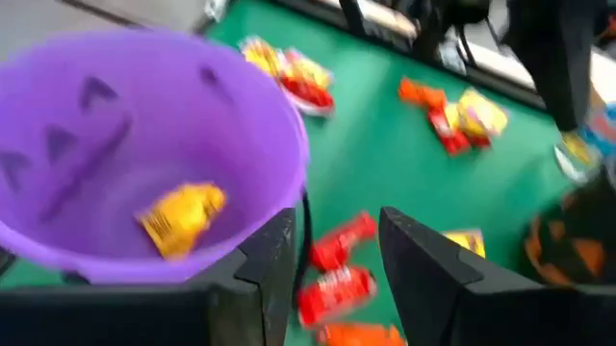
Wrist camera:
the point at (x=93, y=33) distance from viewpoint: 20.2 cm
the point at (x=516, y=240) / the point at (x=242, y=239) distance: 38.3 cm
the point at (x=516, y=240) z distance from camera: 39.0 cm
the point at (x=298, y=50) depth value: 50.4 cm
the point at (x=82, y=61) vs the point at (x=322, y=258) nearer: the point at (x=82, y=61)
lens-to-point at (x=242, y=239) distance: 15.0 cm
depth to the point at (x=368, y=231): 31.7 cm
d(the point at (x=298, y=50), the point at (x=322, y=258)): 35.1 cm
